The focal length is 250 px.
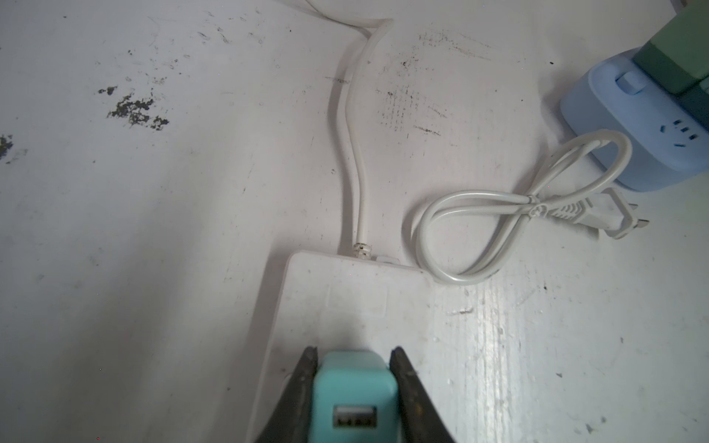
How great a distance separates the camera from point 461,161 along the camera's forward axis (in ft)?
0.62

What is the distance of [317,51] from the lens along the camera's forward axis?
224 mm

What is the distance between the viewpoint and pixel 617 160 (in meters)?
0.15

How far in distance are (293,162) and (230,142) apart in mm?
51

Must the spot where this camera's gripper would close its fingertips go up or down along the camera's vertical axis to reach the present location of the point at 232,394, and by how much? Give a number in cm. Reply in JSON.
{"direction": "down", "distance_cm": 3.9}

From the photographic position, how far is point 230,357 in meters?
0.14

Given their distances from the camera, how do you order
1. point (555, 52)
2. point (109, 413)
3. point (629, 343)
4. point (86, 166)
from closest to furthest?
point (109, 413), point (629, 343), point (86, 166), point (555, 52)

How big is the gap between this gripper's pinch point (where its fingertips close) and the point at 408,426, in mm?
33

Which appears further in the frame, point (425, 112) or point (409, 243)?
point (425, 112)

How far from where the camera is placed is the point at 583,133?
0.19 metres

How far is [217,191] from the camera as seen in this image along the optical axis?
17.4 centimetres

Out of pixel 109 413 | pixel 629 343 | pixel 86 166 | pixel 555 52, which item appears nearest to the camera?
pixel 109 413

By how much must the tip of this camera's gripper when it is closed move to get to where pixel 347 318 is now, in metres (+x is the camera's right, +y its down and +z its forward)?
(-0.002, -0.002, 0.031)

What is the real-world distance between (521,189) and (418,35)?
0.16 meters

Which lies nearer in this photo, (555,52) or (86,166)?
(86,166)

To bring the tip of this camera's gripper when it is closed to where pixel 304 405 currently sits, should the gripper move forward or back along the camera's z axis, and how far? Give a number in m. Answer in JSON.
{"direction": "back", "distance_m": 0.025}

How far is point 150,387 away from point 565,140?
0.32 m

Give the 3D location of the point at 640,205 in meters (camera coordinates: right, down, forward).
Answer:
(0.211, -0.007, 0.182)

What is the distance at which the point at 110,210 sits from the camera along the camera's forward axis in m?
0.17

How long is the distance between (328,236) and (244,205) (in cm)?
6.1

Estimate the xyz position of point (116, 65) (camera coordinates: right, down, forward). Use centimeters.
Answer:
(-19.9, -11.8, 20.9)

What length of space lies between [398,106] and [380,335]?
6.45 inches

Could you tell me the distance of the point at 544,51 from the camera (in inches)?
9.25

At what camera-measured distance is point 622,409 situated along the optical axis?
13.8cm

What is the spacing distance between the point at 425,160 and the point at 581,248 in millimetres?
118

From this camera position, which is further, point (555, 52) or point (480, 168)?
point (555, 52)

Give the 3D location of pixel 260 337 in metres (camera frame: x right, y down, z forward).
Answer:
(-0.053, 0.065, 0.144)
